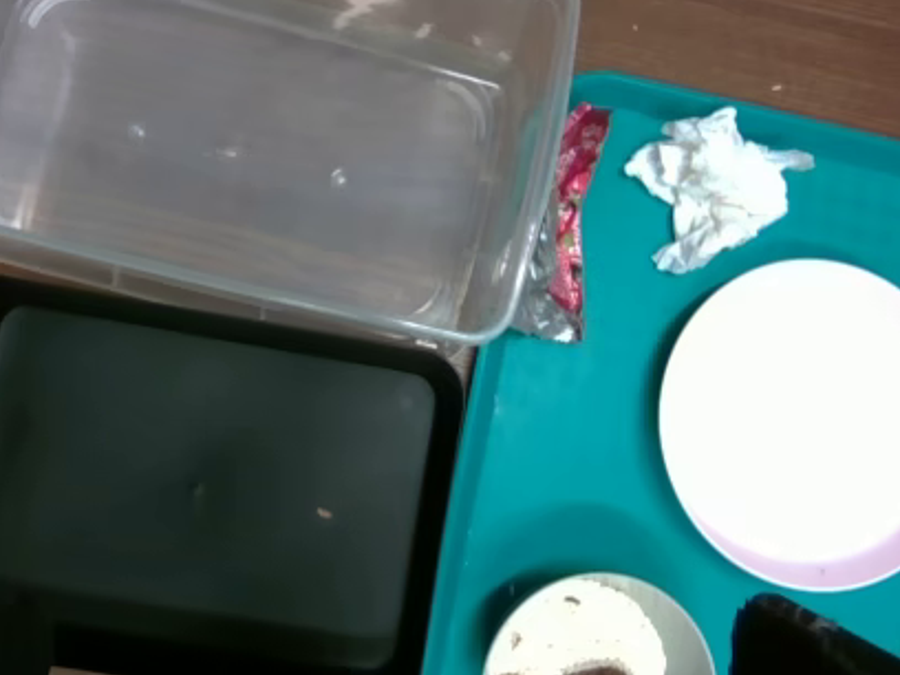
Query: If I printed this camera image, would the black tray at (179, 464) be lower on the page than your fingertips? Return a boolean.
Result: False.
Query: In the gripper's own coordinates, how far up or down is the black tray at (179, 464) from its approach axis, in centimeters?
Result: Down 15.0 centimeters.
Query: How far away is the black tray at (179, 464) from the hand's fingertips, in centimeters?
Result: About 32.5 centimeters.
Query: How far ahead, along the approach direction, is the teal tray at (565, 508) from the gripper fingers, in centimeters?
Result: About 26.3 centimeters.
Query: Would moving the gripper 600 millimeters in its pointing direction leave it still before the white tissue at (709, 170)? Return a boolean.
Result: False
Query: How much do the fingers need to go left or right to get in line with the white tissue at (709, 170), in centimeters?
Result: Right 17.7 centimeters.
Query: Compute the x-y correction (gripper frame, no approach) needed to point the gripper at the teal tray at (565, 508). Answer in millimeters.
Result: Right 98 millimeters and down 181 millimeters.
